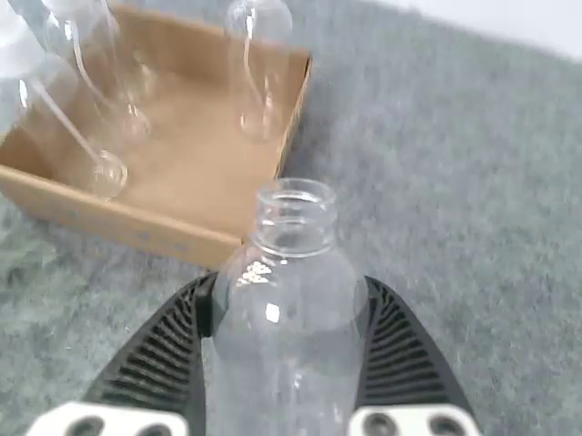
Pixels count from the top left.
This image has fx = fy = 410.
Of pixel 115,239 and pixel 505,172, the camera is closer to pixel 115,239.
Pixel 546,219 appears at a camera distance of 31 centimetres.
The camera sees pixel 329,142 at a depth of 33 centimetres.
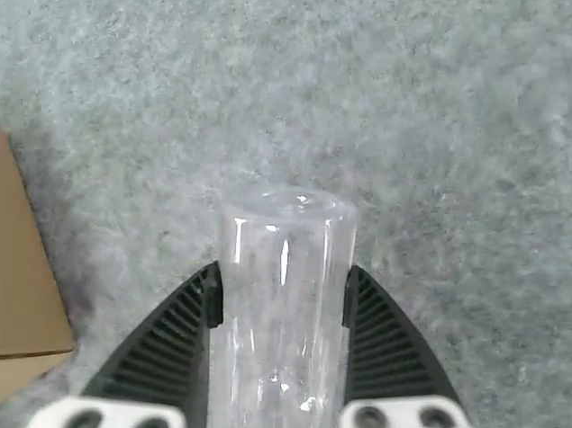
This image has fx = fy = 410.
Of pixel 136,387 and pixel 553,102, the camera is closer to pixel 136,387.
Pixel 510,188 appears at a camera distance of 17 centimetres.
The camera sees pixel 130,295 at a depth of 21 centimetres.
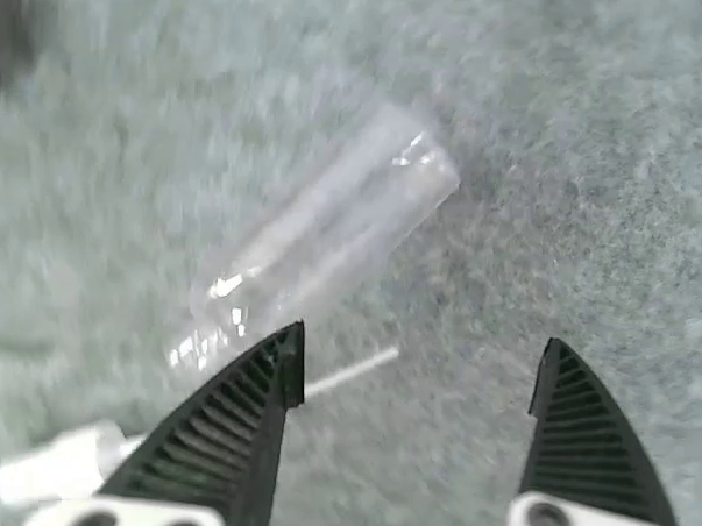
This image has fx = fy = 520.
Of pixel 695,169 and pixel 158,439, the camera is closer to pixel 158,439.
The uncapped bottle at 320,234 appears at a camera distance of 20 centimetres.
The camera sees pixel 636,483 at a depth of 8 centimetres.
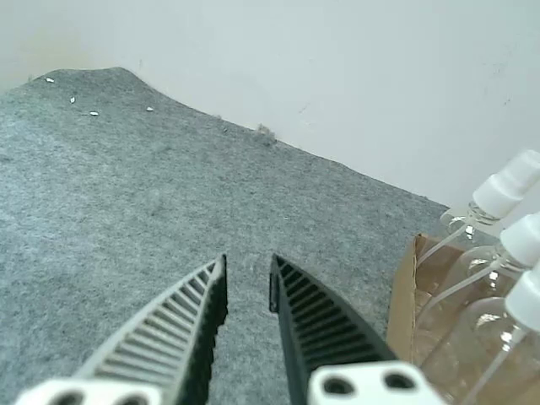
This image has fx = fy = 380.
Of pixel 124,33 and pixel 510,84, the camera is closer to pixel 510,84.
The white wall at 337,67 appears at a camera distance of 42 centimetres.
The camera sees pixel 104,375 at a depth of 8 centimetres.
